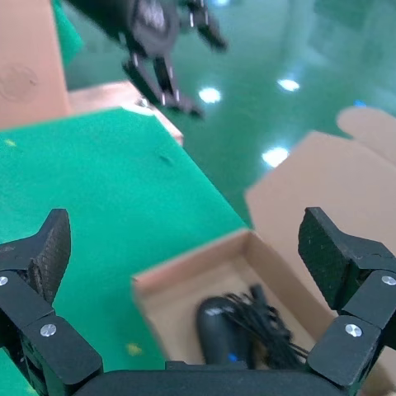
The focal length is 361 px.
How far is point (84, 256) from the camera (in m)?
0.515
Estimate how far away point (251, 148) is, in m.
1.861
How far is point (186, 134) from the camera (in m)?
1.927
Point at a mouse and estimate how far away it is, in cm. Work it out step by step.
Position in the image: (222, 330)
Edge pixels: (200, 340), (244, 330)
Apparent size = sqrt((244 - 200)**2 + (340 - 330)**2) = 45 px
Real size ~ 5.1 cm
Depth = focal length * real size / apparent size = 361 * 5.1 / 45 = 40.9 cm
